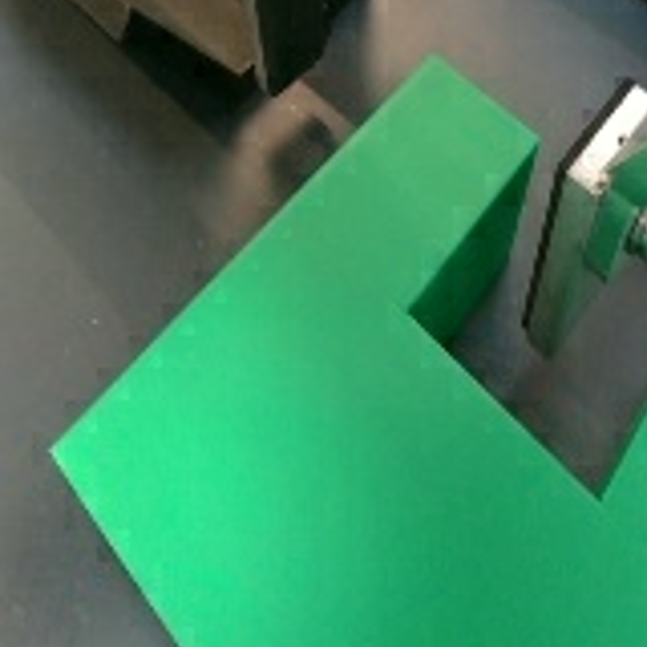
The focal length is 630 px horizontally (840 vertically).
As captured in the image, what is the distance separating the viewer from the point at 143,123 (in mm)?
178

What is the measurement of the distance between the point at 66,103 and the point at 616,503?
16.1cm

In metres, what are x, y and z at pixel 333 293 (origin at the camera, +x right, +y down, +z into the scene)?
(0.002, -0.004, 0.115)

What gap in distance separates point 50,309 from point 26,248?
0.02 meters

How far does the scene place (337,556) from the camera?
0.315 ft

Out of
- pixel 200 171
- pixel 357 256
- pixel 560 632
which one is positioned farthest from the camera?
pixel 200 171

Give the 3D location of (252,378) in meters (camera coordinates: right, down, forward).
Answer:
(-0.012, 0.007, 0.110)

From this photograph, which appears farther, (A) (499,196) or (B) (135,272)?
(B) (135,272)

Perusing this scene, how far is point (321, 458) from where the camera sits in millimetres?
103

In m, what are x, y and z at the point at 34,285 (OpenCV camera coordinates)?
(-0.069, -0.007, 0.156)

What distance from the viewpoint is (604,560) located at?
93 millimetres

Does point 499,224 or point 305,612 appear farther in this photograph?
point 499,224

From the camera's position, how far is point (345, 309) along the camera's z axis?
114 mm

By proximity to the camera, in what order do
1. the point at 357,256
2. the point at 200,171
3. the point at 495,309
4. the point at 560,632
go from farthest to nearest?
the point at 200,171, the point at 495,309, the point at 357,256, the point at 560,632

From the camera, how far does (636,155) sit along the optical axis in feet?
0.32

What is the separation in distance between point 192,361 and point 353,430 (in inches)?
1.17

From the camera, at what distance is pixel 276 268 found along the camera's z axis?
118 millimetres

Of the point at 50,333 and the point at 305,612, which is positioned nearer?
the point at 305,612

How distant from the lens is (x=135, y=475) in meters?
0.10

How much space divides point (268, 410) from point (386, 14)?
0.12 meters

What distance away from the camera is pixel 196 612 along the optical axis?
93mm

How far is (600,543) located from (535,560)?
0.01 m
